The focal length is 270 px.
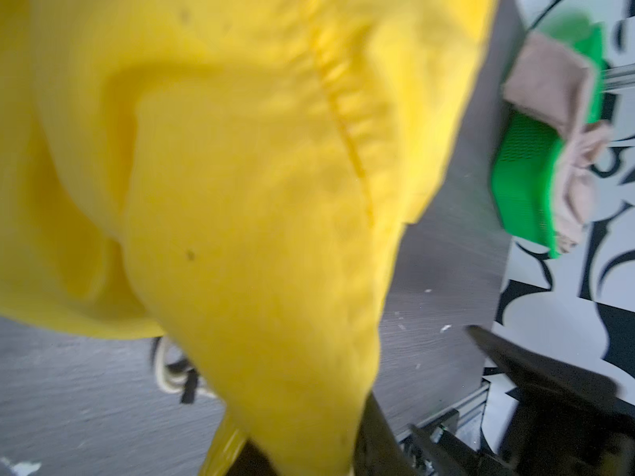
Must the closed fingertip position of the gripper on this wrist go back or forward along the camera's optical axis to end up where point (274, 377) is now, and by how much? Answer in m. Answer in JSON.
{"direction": "back", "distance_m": 0.021}

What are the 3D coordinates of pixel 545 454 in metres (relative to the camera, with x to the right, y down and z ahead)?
(0.145, 0.129, 0.174)

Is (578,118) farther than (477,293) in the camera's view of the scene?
No

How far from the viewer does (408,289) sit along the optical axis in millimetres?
365

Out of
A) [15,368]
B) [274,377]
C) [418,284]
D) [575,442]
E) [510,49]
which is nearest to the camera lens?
[274,377]

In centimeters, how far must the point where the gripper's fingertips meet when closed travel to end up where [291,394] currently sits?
2.0

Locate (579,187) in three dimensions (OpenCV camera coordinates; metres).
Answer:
(0.453, -0.082, 0.457)

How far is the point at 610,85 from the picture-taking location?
1.978 ft

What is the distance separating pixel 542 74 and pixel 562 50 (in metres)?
0.047

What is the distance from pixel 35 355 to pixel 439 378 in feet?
1.755

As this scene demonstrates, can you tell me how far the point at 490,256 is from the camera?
56.3 centimetres

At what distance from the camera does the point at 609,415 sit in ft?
0.519

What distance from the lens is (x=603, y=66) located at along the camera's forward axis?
584 mm

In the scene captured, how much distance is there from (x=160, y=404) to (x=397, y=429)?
0.363 metres

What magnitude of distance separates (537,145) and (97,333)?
594 mm

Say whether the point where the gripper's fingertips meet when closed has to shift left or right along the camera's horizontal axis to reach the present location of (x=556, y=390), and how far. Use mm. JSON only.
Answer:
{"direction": "right", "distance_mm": 152}

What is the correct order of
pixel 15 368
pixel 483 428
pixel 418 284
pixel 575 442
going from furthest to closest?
1. pixel 483 428
2. pixel 418 284
3. pixel 575 442
4. pixel 15 368

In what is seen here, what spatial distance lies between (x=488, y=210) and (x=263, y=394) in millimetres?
565

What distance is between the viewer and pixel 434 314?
0.431 m

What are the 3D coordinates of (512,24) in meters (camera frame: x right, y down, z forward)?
(0.340, -0.349, 0.450)

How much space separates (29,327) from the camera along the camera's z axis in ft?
0.439

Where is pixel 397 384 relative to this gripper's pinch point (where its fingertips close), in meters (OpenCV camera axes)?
(0.116, 0.149, 0.293)

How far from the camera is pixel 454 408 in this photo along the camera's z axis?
560 mm

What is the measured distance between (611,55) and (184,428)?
0.950 metres

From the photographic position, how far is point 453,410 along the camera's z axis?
1.826ft

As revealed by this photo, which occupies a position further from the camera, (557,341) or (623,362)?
(557,341)
